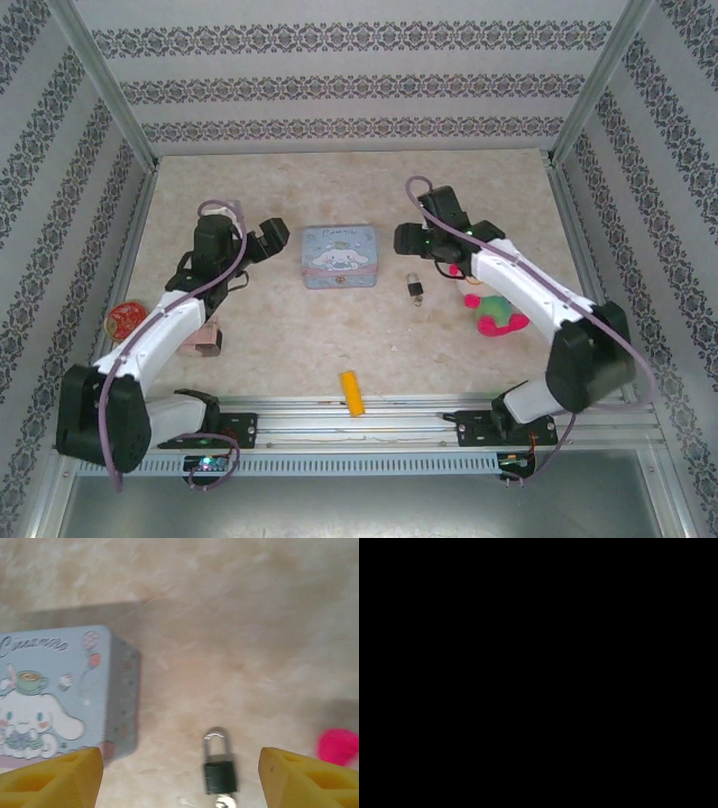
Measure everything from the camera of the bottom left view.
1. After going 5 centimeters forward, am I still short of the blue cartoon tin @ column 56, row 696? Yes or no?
yes
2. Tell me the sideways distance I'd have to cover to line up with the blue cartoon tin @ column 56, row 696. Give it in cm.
left: 11.1 centimeters
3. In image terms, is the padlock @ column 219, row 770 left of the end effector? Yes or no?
no
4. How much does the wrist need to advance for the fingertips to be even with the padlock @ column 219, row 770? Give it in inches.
3.3 inches
